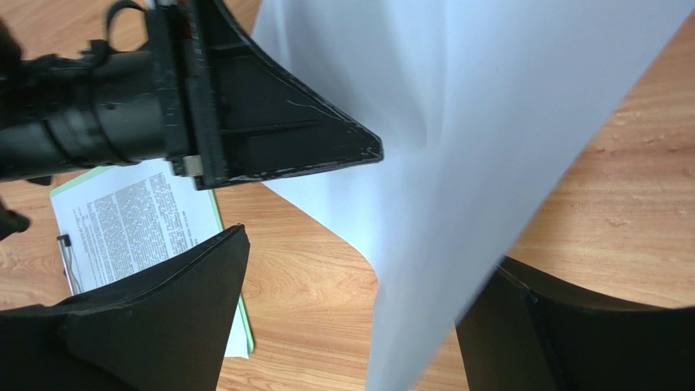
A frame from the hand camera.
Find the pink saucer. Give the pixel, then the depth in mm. This photo doesn't show any pink saucer.
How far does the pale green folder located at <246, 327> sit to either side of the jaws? With respect to the gripper tips, the lateral displacement of the pale green folder located at <246, 327> is 86mm left.
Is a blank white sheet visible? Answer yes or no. Yes.
